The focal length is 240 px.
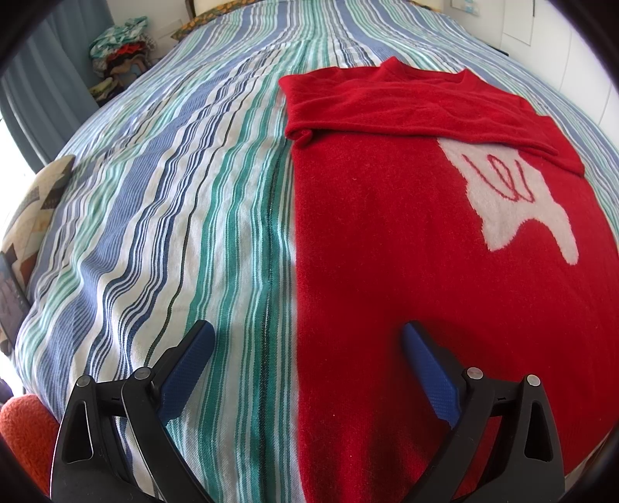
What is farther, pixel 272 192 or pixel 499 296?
pixel 272 192

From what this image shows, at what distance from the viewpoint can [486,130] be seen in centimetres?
15.8

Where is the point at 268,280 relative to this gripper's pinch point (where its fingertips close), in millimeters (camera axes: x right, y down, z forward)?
(-20, -22, -7)

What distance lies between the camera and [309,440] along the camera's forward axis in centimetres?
7.8

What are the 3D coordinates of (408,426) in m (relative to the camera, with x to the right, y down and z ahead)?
(0.044, 0.072, 0.076)

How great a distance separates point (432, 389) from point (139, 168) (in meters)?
0.308

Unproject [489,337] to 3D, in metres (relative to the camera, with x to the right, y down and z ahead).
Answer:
(0.089, 0.039, 0.086)

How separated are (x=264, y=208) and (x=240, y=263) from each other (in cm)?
3.8

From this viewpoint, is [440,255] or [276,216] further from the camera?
[276,216]

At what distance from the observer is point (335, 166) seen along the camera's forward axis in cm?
15.3

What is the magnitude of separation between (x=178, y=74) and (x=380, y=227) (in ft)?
2.436

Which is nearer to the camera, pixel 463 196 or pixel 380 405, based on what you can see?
pixel 380 405

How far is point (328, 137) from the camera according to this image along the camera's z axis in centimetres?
17.1

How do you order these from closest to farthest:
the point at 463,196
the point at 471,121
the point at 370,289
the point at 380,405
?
the point at 380,405
the point at 370,289
the point at 463,196
the point at 471,121

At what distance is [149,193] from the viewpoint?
0.180 m

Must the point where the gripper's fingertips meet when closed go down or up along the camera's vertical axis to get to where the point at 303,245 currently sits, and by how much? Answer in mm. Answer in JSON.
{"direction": "up", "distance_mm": 40}

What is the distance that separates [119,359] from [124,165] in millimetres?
246

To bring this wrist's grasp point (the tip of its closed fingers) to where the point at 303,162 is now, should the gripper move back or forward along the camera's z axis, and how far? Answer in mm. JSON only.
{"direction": "forward", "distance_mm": 27}

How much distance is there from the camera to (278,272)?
0.124m

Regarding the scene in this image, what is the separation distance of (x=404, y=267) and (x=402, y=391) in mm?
59

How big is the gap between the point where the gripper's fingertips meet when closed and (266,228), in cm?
5.6

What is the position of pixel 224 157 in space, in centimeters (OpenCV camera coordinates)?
(-6.7, -8.2, 17.8)

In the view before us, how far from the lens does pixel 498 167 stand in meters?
0.143

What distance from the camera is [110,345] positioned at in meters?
0.100

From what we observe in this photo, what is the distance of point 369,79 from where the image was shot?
23.5 cm

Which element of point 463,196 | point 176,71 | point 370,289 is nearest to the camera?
point 370,289

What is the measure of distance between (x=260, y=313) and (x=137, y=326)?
75mm
